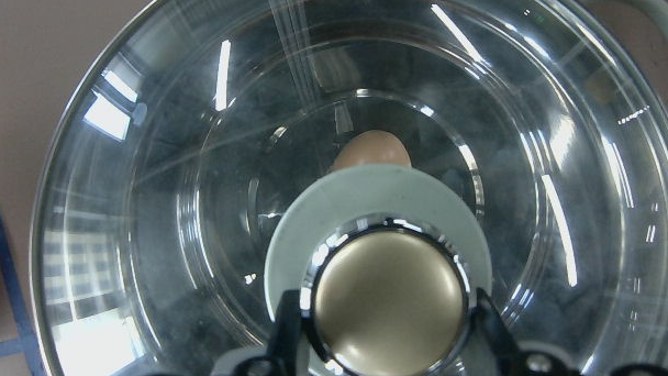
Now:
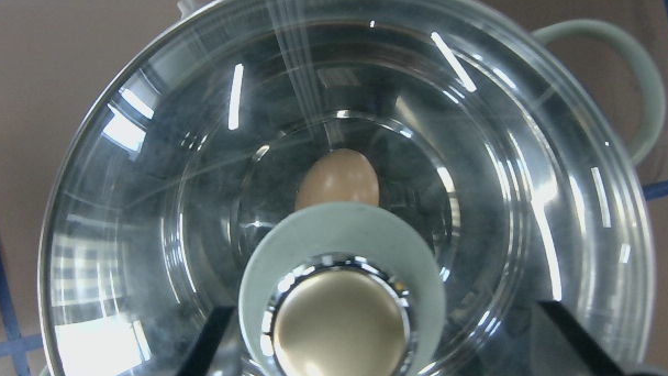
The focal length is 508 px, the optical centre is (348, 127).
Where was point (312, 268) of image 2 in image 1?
[347, 236]
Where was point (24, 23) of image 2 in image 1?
[29, 11]
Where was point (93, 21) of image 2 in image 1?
[100, 7]
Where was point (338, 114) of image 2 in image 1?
[357, 94]
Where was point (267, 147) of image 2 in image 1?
[284, 128]
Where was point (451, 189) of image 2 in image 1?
[473, 166]
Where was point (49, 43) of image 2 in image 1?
[55, 31]
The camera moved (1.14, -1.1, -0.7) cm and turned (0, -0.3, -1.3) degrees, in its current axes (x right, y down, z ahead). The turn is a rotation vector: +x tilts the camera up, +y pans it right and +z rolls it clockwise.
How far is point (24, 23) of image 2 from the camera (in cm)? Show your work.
In image 1: (29, 11)
Lens distortion: small
Without the rotation = (29, 11) rotated by (0, 0.3, 1.3) degrees = (35, 4)
Shift in y = 4 - 23 = -19 px
Pixels from centre = 4 - 127 = -123 px
Depth = (focal length * move down - pixels from centre * move ahead) / shift = (508 * (-1.1) - (-123) * (-0.7)) / (-19) = (-558.8 - 86.1) / (-19) = -644.9 / (-19) = 33.9 cm
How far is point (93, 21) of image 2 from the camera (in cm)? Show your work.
In image 1: (100, 7)
Lens distortion: small
Without the rotation = (100, 7) rotated by (0, 0.3, 1.3) degrees = (106, 2)
Shift in y = 2 - 21 = -19 px
Pixels from centre = 2 - 127 = -125 px
Depth = (focal length * move down - pixels from centre * move ahead) / shift = (508 * (-1.1) - (-125) * (-0.7)) / (-19) = (-558.8 - 87.5) / (-19) = -646.3 / (-19) = 34.0 cm
